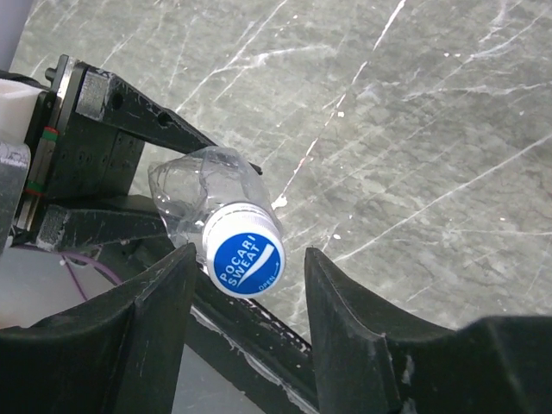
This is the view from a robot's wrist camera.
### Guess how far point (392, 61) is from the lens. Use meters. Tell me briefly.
Seen from the camera, point (392, 61) lies at a depth of 0.410 m.

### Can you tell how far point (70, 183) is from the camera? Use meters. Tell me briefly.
In camera coordinates, point (70, 183) has a depth of 0.174 m.

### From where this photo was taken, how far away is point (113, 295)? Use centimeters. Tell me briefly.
Point (113, 295) has a depth from the camera of 9.1 cm.

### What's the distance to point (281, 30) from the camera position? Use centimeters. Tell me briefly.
Point (281, 30) is at a depth of 44.6 cm.

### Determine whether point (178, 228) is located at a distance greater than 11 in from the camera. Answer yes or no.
No

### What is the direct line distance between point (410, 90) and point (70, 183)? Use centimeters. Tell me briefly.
Measured in 3D, the distance from point (410, 90) to point (70, 183) is 35.5 cm.

